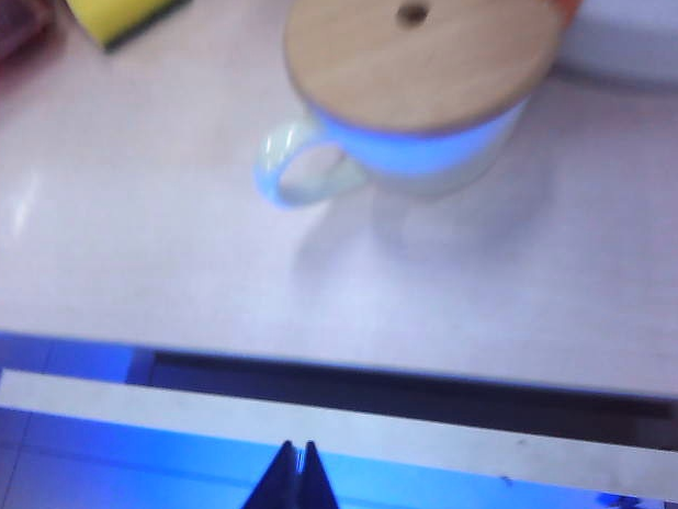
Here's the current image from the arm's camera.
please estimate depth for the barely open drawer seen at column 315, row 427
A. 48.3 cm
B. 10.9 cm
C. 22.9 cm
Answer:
C
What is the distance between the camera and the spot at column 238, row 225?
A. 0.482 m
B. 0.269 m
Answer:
B
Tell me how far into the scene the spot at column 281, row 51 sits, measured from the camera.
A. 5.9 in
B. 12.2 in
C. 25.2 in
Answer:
B
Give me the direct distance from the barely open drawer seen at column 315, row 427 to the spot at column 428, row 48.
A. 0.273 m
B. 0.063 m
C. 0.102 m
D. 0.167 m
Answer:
D
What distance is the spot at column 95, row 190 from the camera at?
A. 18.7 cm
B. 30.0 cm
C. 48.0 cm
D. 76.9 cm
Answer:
B
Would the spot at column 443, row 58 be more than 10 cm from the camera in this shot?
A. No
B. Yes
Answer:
B
